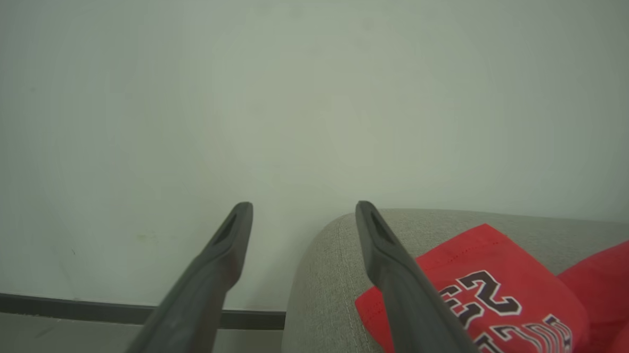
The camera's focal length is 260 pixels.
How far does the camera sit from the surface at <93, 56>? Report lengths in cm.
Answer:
30.1 cm from the camera.
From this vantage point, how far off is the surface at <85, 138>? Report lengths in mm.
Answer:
I'd estimate 335 mm.
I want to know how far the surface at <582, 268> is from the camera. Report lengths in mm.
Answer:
Looks like 153 mm.
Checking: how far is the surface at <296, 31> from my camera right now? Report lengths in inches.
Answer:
Roughly 11.9 in.
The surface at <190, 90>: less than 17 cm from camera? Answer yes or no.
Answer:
no
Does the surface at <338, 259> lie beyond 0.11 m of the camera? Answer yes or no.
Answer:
yes
